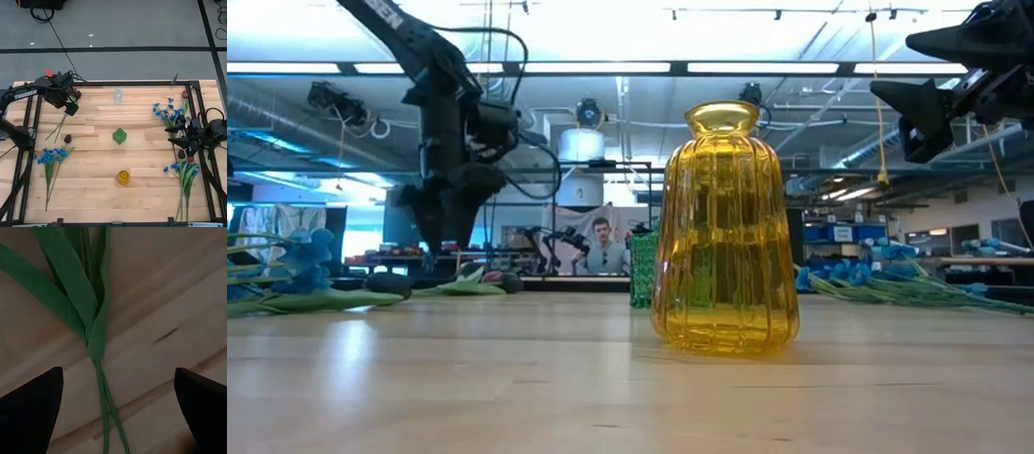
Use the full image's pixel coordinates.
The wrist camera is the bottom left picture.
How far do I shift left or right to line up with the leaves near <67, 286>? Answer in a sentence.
Seen from the wrist camera, the leaves near <67, 286> are offset from the fingertips by 3 centimetres to the left.
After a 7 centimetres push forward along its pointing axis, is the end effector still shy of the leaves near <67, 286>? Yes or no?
no
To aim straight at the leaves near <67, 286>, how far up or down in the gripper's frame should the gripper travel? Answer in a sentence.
The vertical component of the leaves near <67, 286>'s offset from the gripper axis, in the wrist image, is 4 centimetres up.
